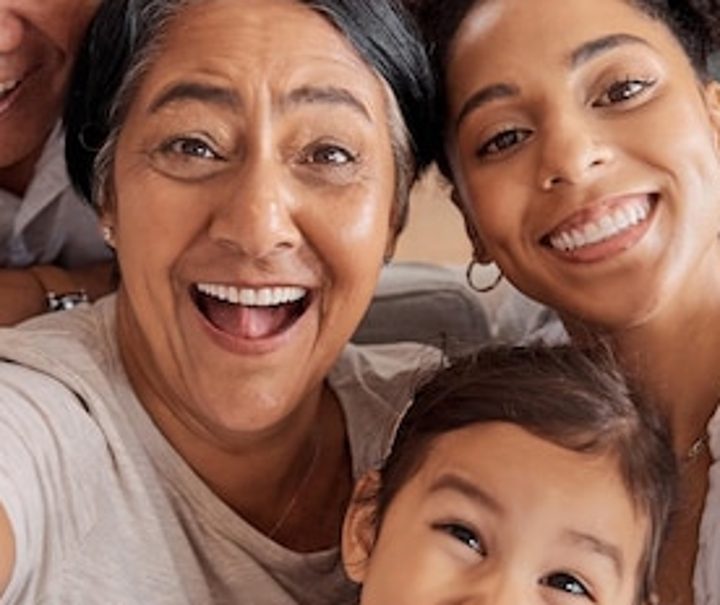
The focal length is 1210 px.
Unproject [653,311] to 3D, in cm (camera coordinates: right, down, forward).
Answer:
(28, 1, 115)

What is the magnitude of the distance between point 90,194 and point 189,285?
0.23m

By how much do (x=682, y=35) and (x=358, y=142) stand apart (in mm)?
456

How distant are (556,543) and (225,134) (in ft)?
1.49

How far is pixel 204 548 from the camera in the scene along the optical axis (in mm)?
1095

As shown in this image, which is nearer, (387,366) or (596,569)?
(596,569)

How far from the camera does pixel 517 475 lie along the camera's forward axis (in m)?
1.03

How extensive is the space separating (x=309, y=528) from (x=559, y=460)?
29 centimetres

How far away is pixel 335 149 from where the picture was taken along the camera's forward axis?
1089mm

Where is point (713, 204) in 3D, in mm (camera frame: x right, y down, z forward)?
(348, -96, 1163)

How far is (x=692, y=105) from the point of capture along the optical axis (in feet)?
3.89

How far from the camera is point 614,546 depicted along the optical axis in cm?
102

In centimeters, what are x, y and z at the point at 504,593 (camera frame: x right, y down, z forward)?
(12, 24, 98)

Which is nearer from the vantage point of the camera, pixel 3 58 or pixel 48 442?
pixel 48 442

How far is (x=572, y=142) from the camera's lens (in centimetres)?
112

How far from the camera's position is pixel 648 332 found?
1.21 meters

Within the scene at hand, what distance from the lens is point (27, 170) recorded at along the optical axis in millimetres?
1498

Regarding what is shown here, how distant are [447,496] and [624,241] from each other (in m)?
0.30

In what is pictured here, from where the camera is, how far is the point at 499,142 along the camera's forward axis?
3.95ft

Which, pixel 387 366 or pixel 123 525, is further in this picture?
pixel 387 366

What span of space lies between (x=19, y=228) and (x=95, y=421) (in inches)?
20.3
